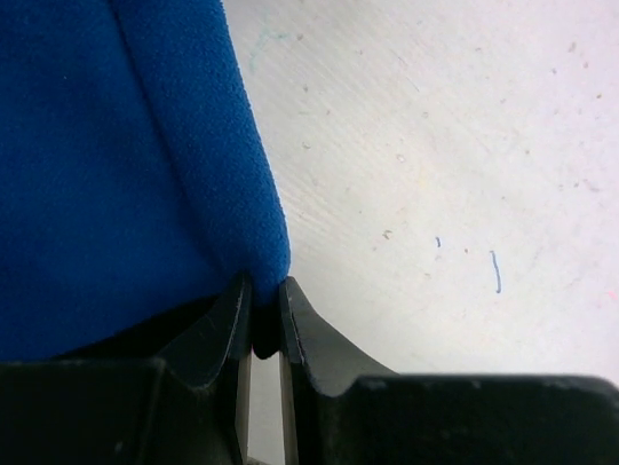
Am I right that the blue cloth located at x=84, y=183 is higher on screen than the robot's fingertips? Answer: yes
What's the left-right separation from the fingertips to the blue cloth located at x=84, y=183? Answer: 5.9 centimetres to the left
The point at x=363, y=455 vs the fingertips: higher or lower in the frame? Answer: lower
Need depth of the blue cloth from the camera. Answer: ~14.5 centimetres
